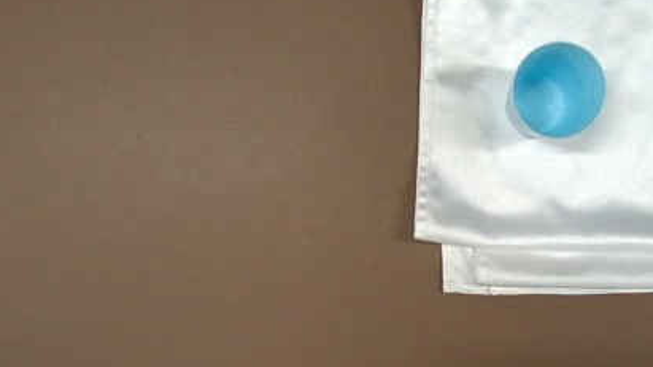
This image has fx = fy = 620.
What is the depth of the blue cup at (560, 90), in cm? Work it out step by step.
Real span ≈ 8.5 cm
Opposite edges: (510, 90), (604, 90)
Span in pixels = 604 − 510 = 94 px
Depth = focal length × real span ÷ span in pixels = 620 × 8.5 ÷ 94 = 56.1 cm
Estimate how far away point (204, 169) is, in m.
0.58
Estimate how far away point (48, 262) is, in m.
0.60
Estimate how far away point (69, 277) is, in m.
0.60
